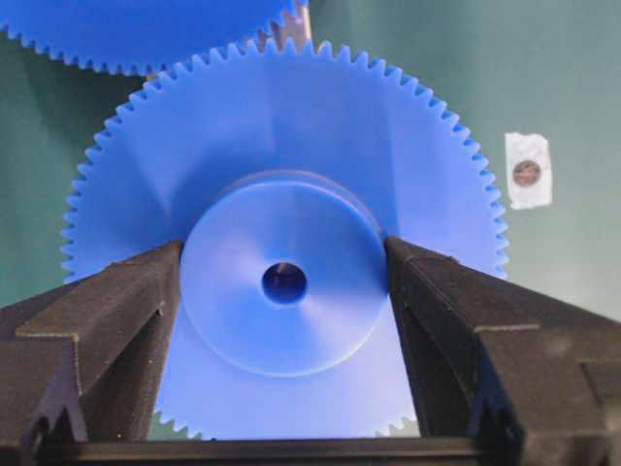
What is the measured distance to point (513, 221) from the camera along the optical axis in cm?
25.2

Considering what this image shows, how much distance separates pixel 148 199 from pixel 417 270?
7.0 cm

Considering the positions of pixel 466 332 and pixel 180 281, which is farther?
pixel 180 281

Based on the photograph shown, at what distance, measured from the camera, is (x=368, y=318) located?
152 millimetres

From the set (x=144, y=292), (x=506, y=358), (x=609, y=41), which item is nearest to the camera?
(x=506, y=358)

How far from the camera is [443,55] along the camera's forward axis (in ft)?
0.763

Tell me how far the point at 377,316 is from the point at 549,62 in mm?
138

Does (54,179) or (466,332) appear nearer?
(466,332)

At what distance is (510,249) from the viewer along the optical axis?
0.257m

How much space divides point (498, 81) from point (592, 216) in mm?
69

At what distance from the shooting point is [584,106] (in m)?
0.236

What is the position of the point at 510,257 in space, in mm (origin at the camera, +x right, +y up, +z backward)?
(89, -12, -258)

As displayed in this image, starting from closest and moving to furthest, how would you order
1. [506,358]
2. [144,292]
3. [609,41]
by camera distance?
[506,358]
[144,292]
[609,41]

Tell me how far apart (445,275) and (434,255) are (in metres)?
0.015

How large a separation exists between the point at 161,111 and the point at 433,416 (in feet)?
0.311

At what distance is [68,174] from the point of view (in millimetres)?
257

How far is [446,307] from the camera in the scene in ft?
0.372

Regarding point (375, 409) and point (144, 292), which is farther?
point (375, 409)

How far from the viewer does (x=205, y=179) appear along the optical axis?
0.510 ft

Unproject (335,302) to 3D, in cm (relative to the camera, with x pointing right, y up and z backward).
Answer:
(0.9, -1.8, -15.1)

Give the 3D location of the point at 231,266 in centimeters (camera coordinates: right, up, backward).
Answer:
(-1.6, -0.9, -14.9)

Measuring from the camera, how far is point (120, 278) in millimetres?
130

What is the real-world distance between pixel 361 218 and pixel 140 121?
60 mm
